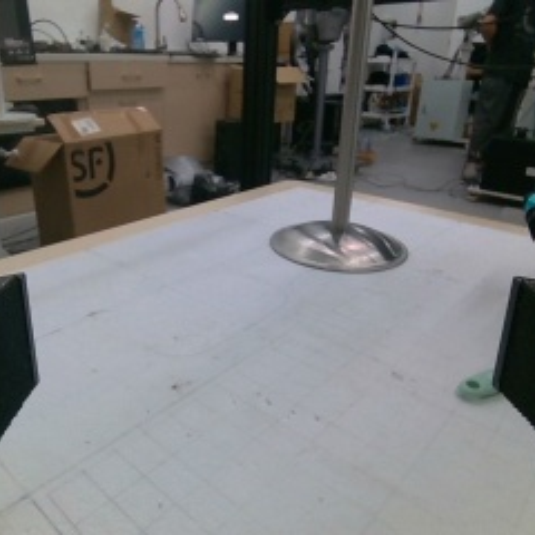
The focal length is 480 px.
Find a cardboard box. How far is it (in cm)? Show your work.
Location: (92, 163)
Endpoints: (31, 184), (160, 150)
Size in the image = √((160 - 31)² + (184 - 150)²) = 133 px
Real size ≈ 53.4 cm
Distance = focal length · real size / size in the image = 480 · 53.4 / 133 = 192.7 cm
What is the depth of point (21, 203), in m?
2.535
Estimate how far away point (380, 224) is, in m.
0.642
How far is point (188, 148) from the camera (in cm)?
325.9
